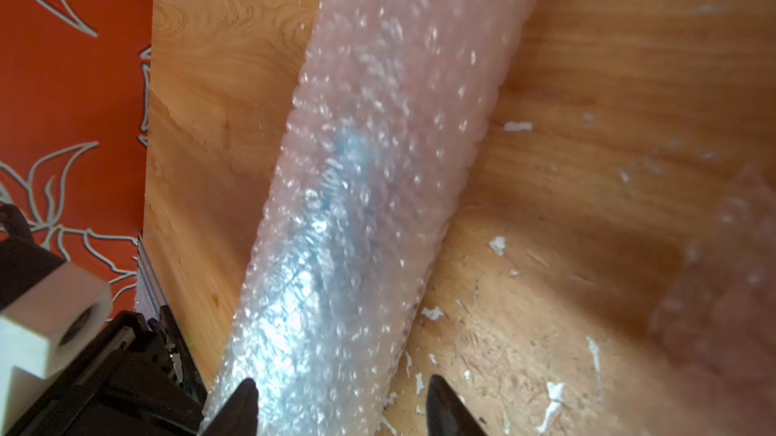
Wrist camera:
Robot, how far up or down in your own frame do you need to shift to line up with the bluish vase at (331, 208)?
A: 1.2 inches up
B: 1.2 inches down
A
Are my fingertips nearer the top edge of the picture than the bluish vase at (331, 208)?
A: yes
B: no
B
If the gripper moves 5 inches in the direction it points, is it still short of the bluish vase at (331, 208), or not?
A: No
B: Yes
A
